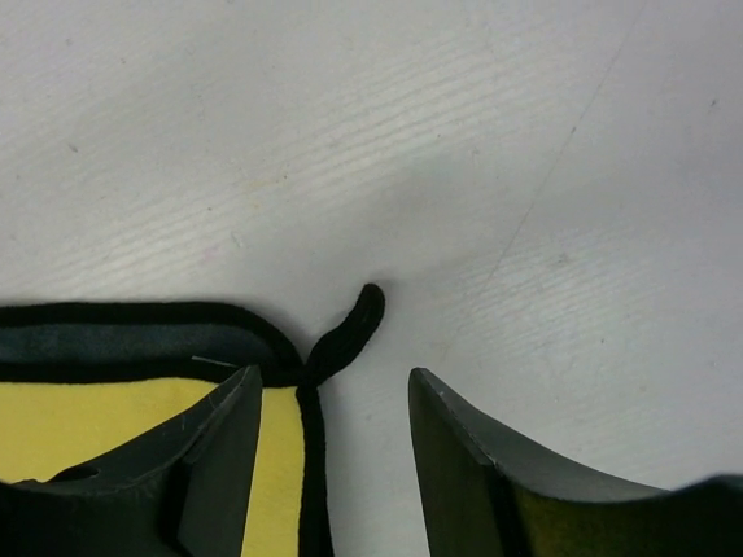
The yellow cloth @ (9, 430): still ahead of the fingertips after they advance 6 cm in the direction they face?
no
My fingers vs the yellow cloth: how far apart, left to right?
left by 16.7 cm
